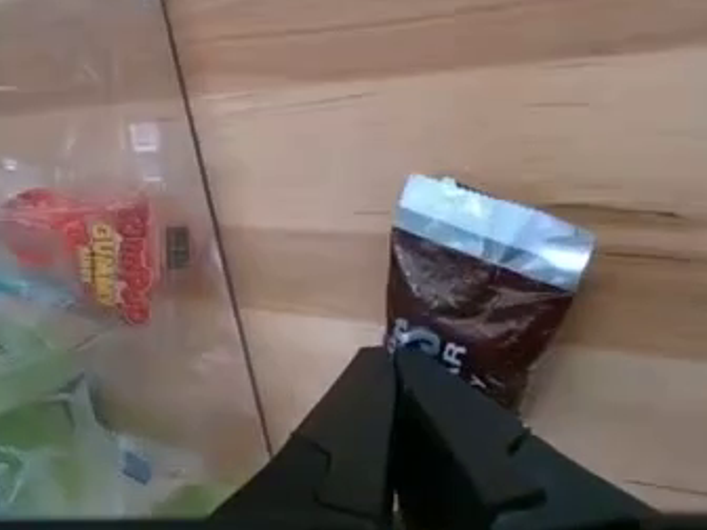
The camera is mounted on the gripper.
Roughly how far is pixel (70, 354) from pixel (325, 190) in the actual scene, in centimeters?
7.5
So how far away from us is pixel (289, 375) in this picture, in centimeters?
13.8
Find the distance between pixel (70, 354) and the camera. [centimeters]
15.6
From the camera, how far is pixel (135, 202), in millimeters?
149
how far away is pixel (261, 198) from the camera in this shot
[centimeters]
13.5
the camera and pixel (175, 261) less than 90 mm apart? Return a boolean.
False
